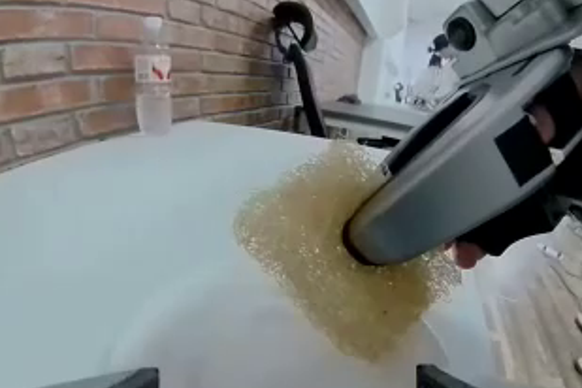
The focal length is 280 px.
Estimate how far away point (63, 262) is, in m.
0.172
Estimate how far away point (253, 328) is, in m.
0.146
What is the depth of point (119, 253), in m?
0.190
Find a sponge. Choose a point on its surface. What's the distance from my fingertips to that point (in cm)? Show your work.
Where the fingertips would meet: at (312, 365), depth ≈ 11.0 cm
Sponge: at (291, 223), depth ≈ 11.6 cm
Ahead = object depth − fingertip depth = 11.6 − 11.0 = 0.6 cm
Right of the fingertips ≈ -0.9 cm
Down from the fingertips ≈ -5.8 cm
Distance = √(ahead² + right² + down²) = √(0.6² + (-0.9)² + (-5.8)²) = 5.9 cm
